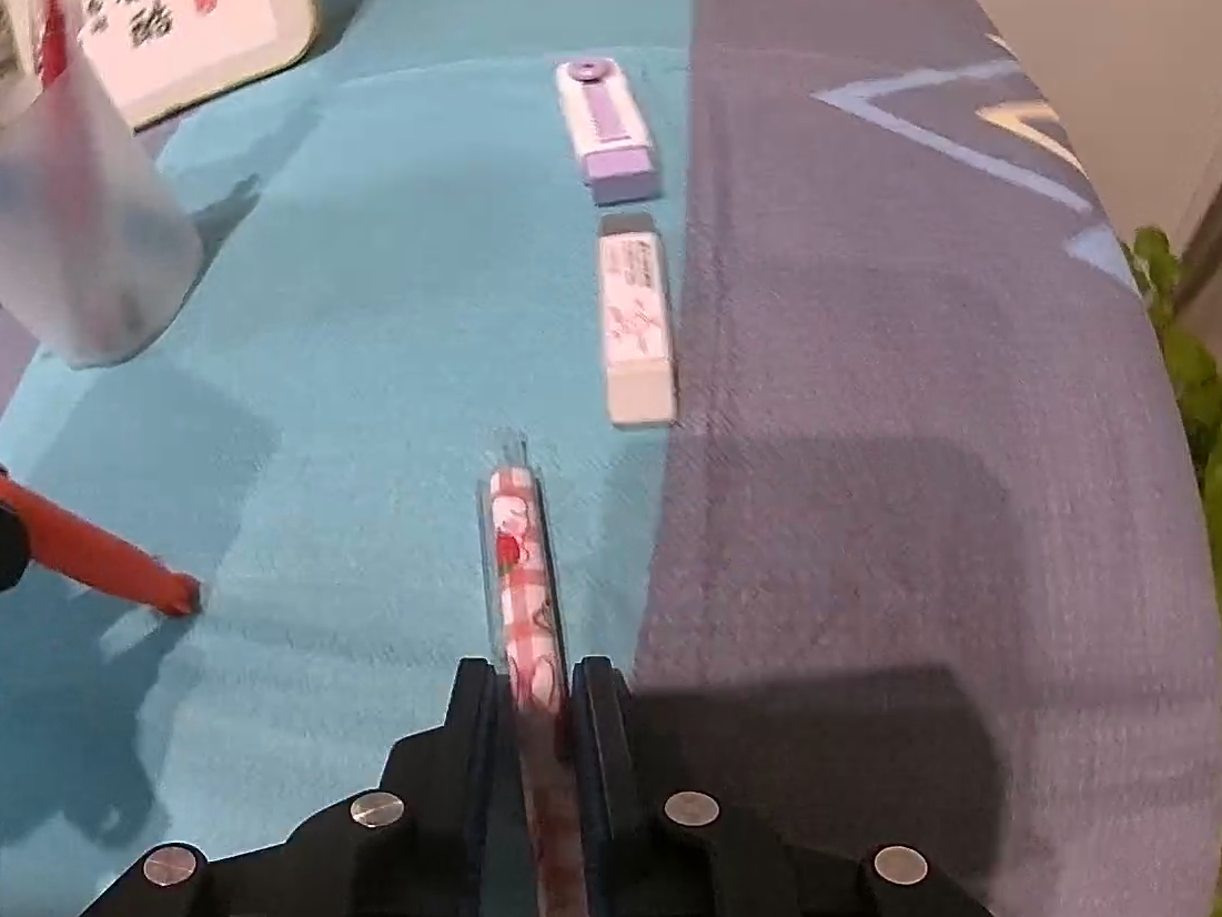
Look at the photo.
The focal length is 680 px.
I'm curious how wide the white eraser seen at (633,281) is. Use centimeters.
1.6 cm.
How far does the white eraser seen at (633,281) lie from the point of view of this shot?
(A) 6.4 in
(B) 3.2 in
(A)
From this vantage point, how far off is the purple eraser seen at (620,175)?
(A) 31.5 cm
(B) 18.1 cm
(B)
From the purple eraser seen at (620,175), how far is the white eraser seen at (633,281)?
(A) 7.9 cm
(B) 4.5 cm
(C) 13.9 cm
(B)
